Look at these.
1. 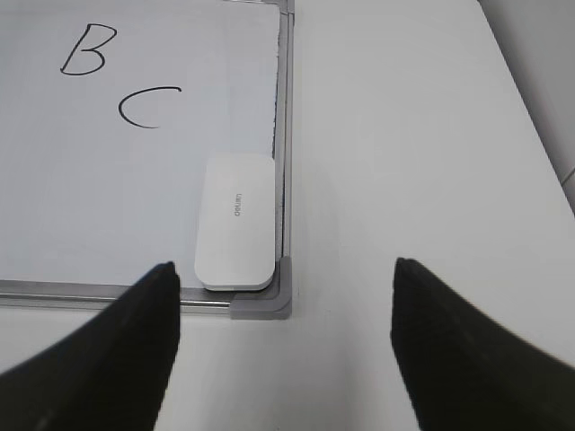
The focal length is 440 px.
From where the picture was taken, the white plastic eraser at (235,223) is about 37.2cm away.
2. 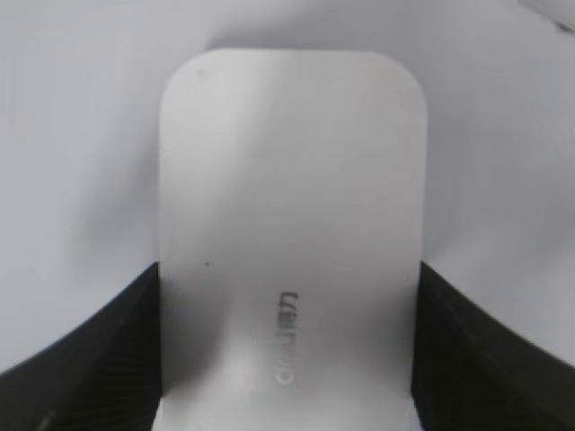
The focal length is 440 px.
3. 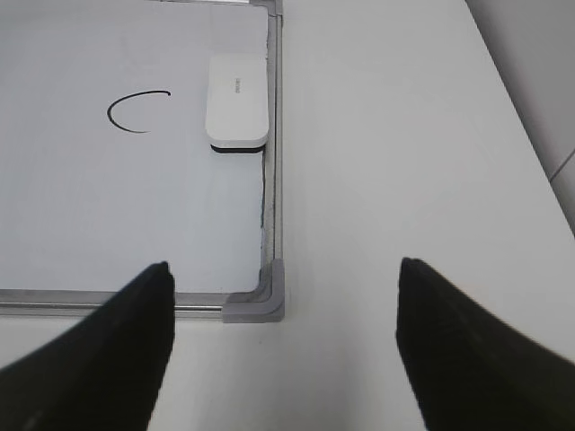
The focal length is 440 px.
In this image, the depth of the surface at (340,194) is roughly 41.8cm.
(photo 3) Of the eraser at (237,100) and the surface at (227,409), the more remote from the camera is the eraser at (237,100).
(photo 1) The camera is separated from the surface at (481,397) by 7.3cm.
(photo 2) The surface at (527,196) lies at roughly 13.8cm from the camera.
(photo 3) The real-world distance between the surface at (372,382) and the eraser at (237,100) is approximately 29.3cm.
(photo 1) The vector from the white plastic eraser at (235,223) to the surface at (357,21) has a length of 35.7cm.
